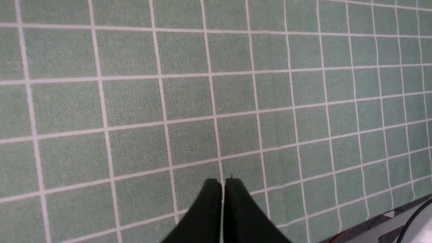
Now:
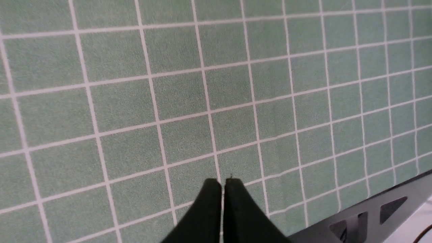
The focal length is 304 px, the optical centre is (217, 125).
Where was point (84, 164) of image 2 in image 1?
[90, 157]
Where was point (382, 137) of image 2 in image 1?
[378, 157]
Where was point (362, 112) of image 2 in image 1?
[359, 130]
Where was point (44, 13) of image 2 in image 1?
[66, 9]
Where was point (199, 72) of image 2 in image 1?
[207, 78]
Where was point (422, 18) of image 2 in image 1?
[409, 48]
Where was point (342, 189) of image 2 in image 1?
[342, 208]
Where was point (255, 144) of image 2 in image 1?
[259, 153]
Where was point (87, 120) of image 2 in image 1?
[97, 114]
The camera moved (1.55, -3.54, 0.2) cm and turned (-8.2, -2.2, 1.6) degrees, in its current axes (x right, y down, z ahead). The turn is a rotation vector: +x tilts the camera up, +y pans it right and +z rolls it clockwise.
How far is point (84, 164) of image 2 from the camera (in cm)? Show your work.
Same point in image 1: (90, 157)
Lens distortion: small
Without the rotation = (90, 157) rotated by (8.2, 2.2, -1.6) degrees = (104, 117)
Disparity in y = 117 - 164 = -47 px
Pixels from centre = 117 - 125 = -8 px
Depth = (focal length × move down - pixels from centre × move ahead) / disparity = (304 × (-3.54) - (-8) × 0.2) / (-47) = (-1076.16 - (-1.6)) / (-47) = -1074.56 / (-47) = 22.9 cm
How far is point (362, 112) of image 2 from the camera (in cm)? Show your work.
Same point in image 1: (359, 130)
Lens distortion: small
Without the rotation = (359, 130) rotated by (8.2, 2.2, -1.6) degrees = (374, 82)
Disparity in y = 82 - 112 = -30 px
Pixels from centre = 82 - 125 = -43 px
Depth = (focal length × move down - pixels from centre × move ahead) / disparity = (304 × (-3.54) - (-43) × 0.2) / (-30) = (-1076.16 - (-8.6)) / (-30) = -1067.56 / (-30) = 35.6 cm
